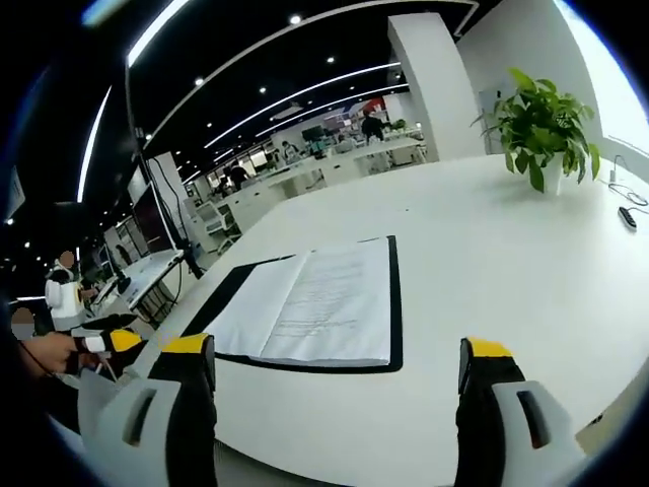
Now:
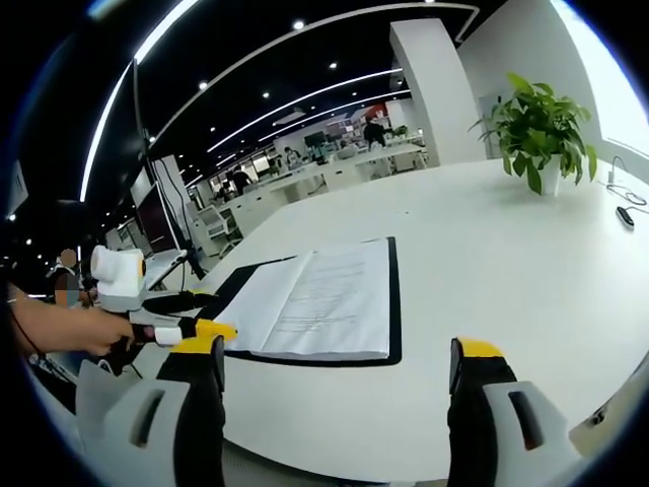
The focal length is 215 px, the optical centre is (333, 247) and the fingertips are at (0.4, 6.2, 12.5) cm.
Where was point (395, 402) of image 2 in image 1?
[398, 408]
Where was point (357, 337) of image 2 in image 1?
[358, 343]
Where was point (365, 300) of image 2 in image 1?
[366, 304]
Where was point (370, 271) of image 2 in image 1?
[370, 272]
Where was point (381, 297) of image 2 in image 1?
[382, 300]
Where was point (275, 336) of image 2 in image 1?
[274, 341]
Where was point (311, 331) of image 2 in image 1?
[311, 336]
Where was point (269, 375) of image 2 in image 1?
[268, 381]
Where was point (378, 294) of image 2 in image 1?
[379, 297]
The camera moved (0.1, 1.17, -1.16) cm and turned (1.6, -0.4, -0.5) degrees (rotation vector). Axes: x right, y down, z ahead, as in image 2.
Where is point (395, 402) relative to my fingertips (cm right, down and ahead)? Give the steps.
In image 1: (398, 408)
Lens distortion: too large to triangulate
Estimated depth ~ 17.3 cm
Right of the camera ~ 6.5 cm
Down from the camera ~ 16.0 cm
From the fingertips = (right, down, depth) - fingertips = (6.5, 16.0, 17.3) - (0.4, 6.2, 12.5) = (6.1, 9.8, 4.8) cm
Would closing now pinch that exact spot? no
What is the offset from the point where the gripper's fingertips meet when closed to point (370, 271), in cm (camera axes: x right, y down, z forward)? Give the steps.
In image 1: (370, 272)
Lens distortion: small
With the camera's turn undone = (370, 272) rotated by (-1.6, 0.4, 0.5) degrees = (371, 278)
Parallax in y = 278 - 271 = 7 px, too small to triangulate
Estimated depth ~ 37.6 cm
Right of the camera ~ 6.7 cm
Down from the camera ~ 4.2 cm
From the fingertips = (right, down, depth) - fingertips = (6.7, 4.2, 37.6) - (0.4, 6.2, 12.5) = (6.3, -2.0, 25.1) cm
Would closing now pinch that exact spot? no
